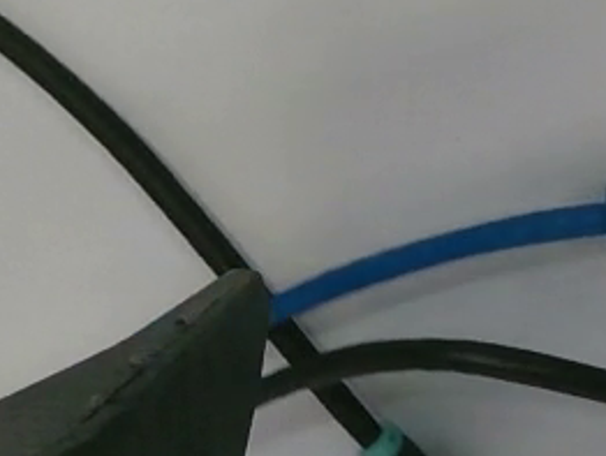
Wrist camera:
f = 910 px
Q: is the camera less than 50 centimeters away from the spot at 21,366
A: yes
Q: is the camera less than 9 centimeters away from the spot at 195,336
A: no
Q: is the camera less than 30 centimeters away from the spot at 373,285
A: yes
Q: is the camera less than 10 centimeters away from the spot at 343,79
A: no
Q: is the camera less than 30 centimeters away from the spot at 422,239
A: yes
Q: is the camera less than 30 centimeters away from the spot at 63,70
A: yes
